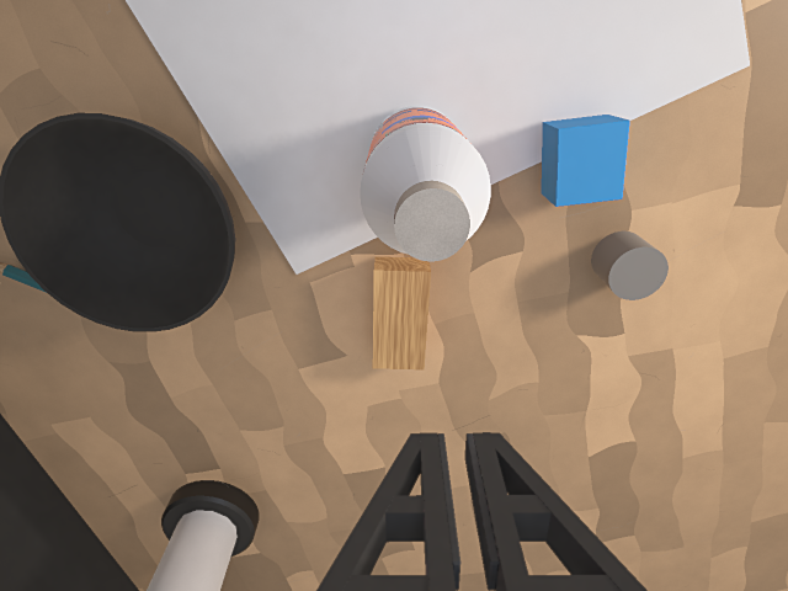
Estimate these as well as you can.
Please tell me the depth of the cylinder seen at (629, 265) as seen from the camera. (in cm) Format: JSON
Answer: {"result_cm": 33}
Q: lateral offset of the bowl seen at (117, 222) from the end effector's fingertips. (in cm) Format: JSON Count right as positive.
Answer: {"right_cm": -21}
What is the full left/right, up/down, forward/back move of the jaws toward the block seen at (584, 159)? (in cm) Format: JSON Count right and up and forward as positive.
Answer: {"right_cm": 10, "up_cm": 1, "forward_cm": 24}
Project the fingertip-to-block seen at (400, 313) vector onto the approach axis: how long is it? (in cm) Format: JSON
Answer: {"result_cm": 25}
Move the jaws to point at pixel (26, 74): how far each way? (in cm) Format: JSON Count right and up as positive.
Answer: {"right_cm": -25, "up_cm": 6}
How far ahead of the fingertips is the bowl seen at (117, 222), measured along the gripper's pointing direction? (in cm) Format: JSON
Answer: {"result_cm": 26}
Camera-to-bottle seen at (429, 202) range? (in cm) Format: JSON
Answer: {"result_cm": 19}
